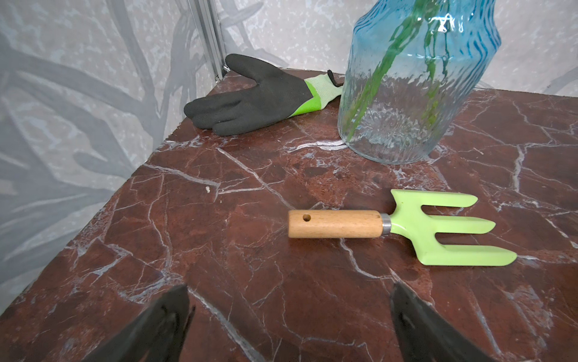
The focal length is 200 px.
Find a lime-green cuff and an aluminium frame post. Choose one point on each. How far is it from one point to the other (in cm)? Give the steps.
Lime-green cuff: at (309, 106), depth ≈ 29.5 cm
Aluminium frame post: at (209, 34), depth ≈ 37.9 cm
Gap in the image plane ≈ 23.6 cm
Depth gap = 37.9 - 29.5 = 8.4 cm
Straight-line distance = sqrt(gap in the image plane^2 + depth gap^2) = sqrt(23.6^2 + 8.4^2) = 25.1 cm
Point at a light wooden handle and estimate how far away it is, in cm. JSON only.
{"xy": [340, 224], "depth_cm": 16.8}
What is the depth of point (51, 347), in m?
0.141
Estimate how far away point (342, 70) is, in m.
0.392
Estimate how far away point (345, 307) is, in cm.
15.2
